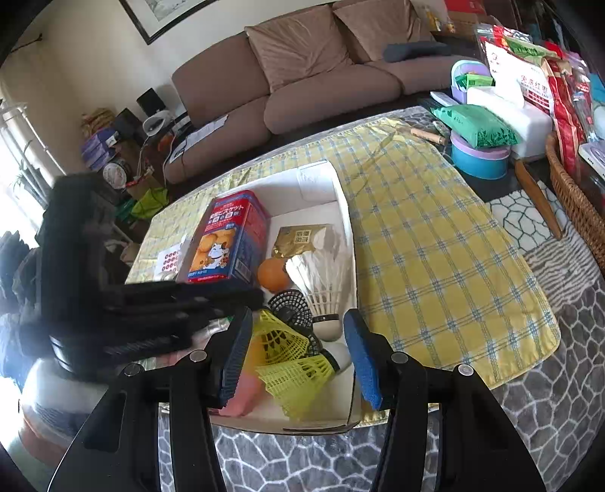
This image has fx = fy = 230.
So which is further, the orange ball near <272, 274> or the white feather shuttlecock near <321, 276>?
orange ball

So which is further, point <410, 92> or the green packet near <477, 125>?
point <410, 92>

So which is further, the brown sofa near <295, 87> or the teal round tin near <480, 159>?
brown sofa

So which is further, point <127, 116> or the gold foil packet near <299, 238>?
point <127, 116>

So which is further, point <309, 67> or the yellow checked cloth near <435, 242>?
point <309, 67>

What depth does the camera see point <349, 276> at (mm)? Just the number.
221

